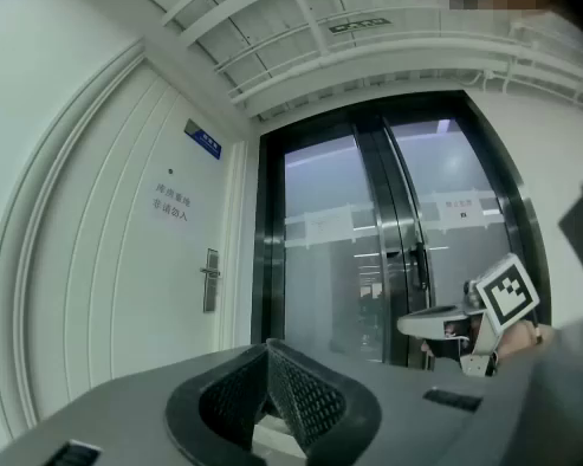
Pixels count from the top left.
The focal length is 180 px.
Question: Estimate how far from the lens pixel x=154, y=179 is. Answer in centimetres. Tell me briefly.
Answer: The depth of pixel x=154, y=179 is 63.3 centimetres.

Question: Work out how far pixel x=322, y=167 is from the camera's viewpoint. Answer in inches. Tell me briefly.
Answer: Along the camera's viewing axis, pixel x=322, y=167 is 56.0 inches out.

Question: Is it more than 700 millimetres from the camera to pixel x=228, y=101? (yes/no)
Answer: Yes

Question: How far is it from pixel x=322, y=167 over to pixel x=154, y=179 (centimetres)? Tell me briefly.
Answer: The estimated distance from pixel x=154, y=179 to pixel x=322, y=167 is 118.4 centimetres.

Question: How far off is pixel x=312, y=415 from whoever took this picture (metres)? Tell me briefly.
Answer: Looking through the camera, pixel x=312, y=415 is about 0.057 metres away.

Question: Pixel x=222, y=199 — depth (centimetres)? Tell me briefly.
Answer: In this image, the depth of pixel x=222, y=199 is roughly 105.6 centimetres.

